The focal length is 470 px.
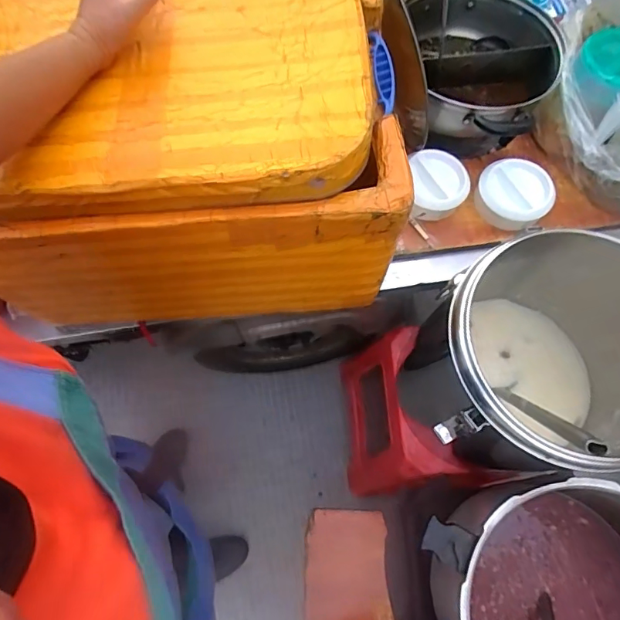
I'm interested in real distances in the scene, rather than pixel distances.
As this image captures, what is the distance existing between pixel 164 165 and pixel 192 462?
98.2cm

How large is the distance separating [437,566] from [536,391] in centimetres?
33.2

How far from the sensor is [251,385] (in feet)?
4.403

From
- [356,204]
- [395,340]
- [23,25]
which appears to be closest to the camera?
[356,204]

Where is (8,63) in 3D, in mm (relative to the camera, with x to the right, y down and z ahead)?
(-298, -242, 442)

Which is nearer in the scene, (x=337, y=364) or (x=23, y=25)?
(x=23, y=25)

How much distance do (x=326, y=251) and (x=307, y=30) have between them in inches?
10.07

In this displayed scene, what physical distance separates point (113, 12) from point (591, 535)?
100.0cm

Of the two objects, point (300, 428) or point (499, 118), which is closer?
point (499, 118)

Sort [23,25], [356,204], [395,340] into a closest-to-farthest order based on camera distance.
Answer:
[356,204] → [23,25] → [395,340]

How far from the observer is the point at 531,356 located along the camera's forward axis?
850mm

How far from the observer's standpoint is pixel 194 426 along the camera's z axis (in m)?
1.302

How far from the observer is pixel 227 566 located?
1.174 metres

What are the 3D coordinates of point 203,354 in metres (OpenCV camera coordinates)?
(-0.277, 0.116, 1.193)

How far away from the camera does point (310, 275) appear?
64.4 cm

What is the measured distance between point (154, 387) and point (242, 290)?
2.412 feet

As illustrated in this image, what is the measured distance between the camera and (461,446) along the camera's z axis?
876mm

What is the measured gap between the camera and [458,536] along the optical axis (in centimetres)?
64.0

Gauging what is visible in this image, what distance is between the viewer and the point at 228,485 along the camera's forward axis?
49.75 inches

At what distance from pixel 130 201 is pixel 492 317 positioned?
65.1cm

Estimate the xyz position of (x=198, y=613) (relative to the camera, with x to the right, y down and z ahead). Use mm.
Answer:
(-139, 374, 569)

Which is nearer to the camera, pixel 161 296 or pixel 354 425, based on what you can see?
pixel 161 296

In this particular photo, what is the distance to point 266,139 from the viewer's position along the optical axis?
49.6cm
